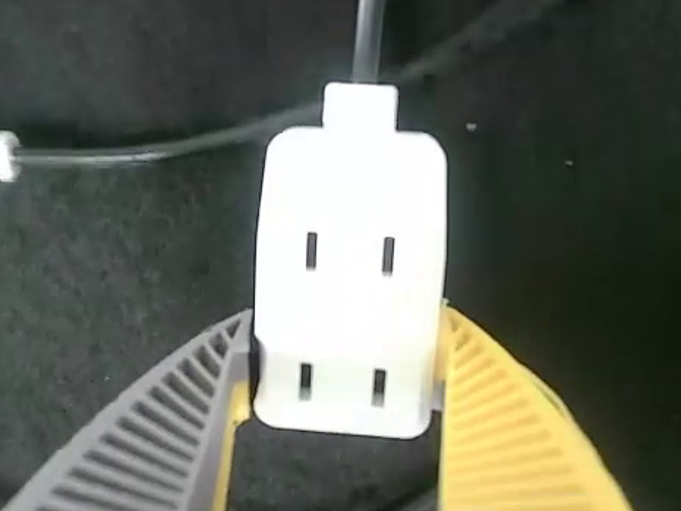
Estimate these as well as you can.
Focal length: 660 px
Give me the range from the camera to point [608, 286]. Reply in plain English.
The distance between the lens and point [608, 286] is 0.116 m.
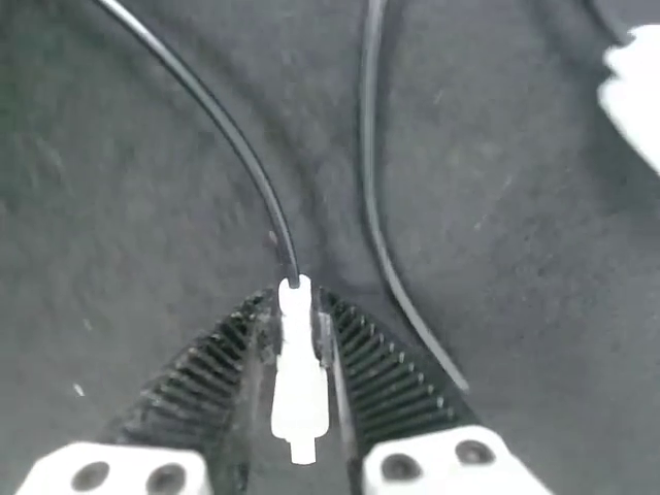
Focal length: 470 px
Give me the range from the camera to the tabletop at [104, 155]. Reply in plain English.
The distance between the lens and the tabletop at [104, 155] is 0.113 m.
